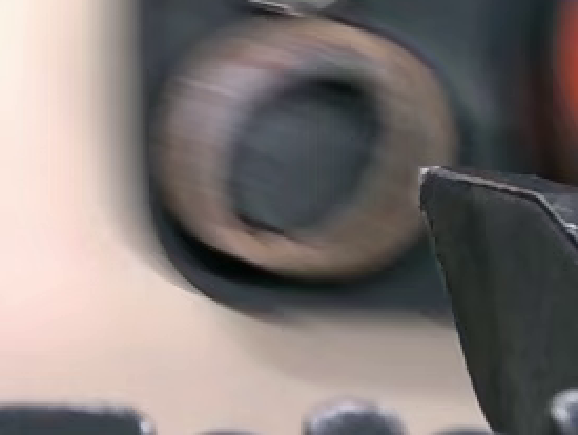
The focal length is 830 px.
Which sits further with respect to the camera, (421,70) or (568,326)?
(421,70)

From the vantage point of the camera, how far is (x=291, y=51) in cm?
17.4

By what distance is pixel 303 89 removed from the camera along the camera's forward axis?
6.95 inches

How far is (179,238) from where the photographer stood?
169 mm

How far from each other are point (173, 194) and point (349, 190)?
3.5 cm

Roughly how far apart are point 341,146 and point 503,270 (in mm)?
84

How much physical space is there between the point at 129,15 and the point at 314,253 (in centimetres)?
6.9

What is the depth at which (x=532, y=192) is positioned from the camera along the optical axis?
0.280 ft

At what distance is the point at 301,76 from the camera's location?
0.175 m

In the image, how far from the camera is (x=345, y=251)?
0.158 m

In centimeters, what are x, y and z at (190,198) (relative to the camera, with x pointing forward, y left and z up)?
(16.8, 2.0, 0.4)

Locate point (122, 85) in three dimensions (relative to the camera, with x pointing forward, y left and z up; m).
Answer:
(0.202, 0.041, 0.033)

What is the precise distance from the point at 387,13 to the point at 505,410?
10.2cm

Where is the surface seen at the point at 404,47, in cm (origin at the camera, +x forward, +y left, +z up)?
(17.1, -2.3, 3.4)

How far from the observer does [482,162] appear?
0.523 ft

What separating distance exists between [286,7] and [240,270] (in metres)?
0.059

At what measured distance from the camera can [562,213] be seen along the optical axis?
0.081m

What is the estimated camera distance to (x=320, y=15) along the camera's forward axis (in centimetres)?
17.9
